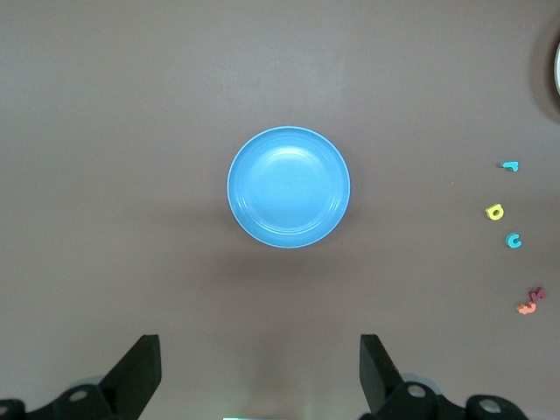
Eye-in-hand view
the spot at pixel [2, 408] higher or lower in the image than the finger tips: Lower.
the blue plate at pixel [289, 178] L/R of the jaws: Right.
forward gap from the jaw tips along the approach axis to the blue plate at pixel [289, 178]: 40.3 centimeters.
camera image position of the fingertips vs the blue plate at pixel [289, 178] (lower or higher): Lower.
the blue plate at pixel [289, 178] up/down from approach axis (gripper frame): Up: 8.4 centimeters.
